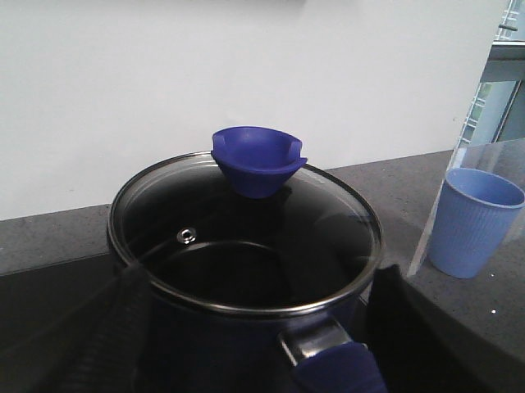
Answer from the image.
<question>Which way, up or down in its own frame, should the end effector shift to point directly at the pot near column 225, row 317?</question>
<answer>down</answer>
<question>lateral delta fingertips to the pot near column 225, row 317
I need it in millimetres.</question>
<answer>16 left</answer>
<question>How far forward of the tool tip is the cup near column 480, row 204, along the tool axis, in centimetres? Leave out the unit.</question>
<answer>25.8</answer>
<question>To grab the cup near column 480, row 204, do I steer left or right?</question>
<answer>right</answer>
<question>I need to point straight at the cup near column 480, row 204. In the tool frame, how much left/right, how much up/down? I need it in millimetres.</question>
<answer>212 right, 87 down</answer>
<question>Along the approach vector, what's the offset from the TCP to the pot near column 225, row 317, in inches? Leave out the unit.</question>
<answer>2.2</answer>
